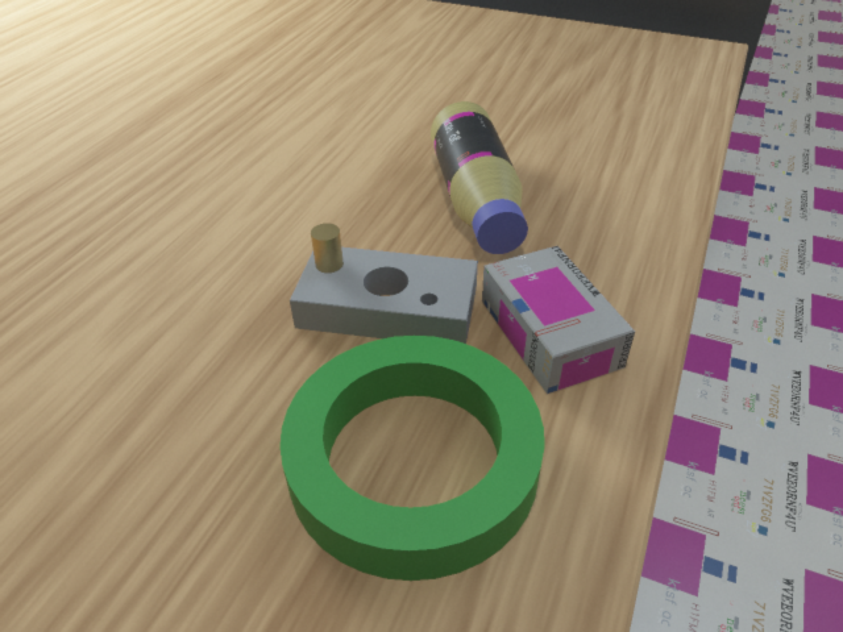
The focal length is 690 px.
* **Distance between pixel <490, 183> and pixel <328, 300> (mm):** 121 millimeters
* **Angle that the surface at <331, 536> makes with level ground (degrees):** 89°
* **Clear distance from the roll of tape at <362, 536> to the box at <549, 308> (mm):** 19 millimeters
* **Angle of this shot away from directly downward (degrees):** 47°
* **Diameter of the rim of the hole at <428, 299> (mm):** 9 millimeters
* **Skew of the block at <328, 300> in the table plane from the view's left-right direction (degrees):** 10°
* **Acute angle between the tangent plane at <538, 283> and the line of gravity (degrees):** 90°
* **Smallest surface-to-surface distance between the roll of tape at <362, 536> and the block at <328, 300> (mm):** 18 millimeters
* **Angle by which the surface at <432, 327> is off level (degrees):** 90°
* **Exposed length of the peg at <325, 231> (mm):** 22 millimeters
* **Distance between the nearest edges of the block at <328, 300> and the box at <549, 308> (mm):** 4 millimeters
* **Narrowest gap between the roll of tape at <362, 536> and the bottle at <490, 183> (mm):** 87 millimeters
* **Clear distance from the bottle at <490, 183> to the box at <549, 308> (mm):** 24 millimeters
